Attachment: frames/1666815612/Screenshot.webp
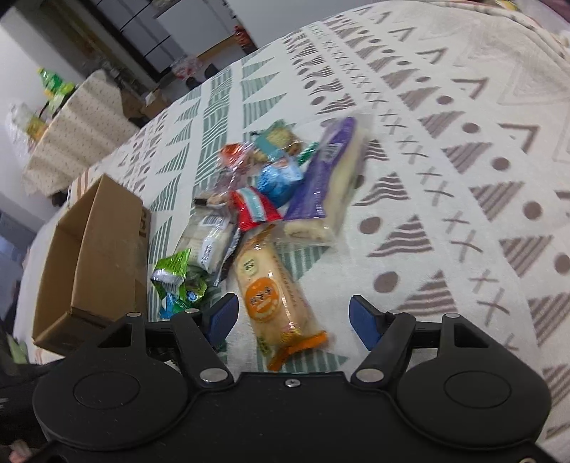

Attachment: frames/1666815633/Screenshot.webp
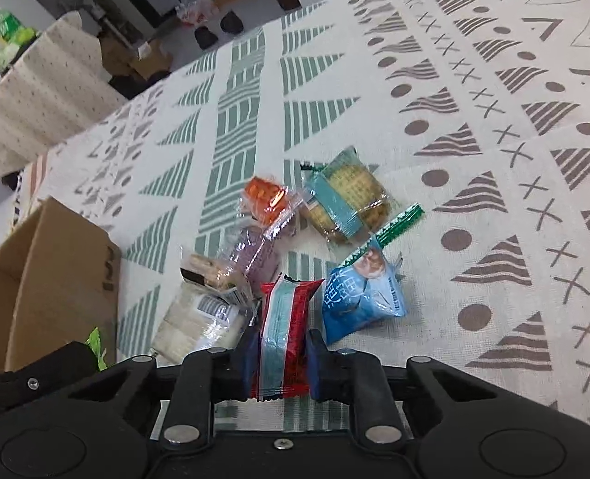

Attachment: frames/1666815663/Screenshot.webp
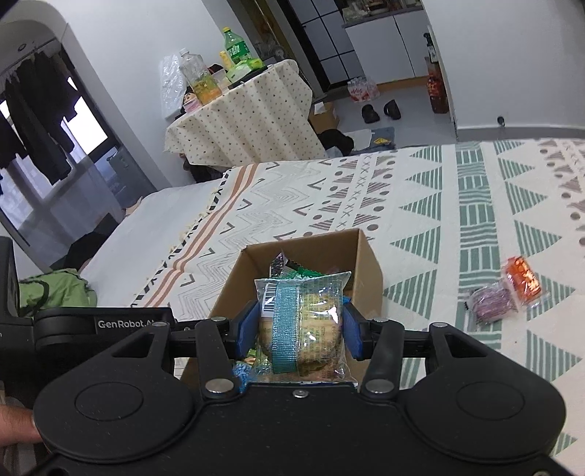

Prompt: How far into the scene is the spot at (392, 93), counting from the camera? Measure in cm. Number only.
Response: 211.2

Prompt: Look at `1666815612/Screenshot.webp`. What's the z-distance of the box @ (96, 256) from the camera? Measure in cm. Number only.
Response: 21.7

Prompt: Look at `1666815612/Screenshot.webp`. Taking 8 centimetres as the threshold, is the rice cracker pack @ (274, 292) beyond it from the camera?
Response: yes

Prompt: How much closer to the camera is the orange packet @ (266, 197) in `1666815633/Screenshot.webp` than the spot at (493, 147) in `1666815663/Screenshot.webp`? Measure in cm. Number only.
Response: 17.8

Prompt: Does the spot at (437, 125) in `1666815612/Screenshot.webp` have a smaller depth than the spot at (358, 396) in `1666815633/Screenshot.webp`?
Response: no

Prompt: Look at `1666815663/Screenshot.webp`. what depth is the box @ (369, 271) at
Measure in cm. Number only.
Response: 26.0

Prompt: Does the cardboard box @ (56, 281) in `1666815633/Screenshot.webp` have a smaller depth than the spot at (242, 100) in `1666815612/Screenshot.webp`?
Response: yes

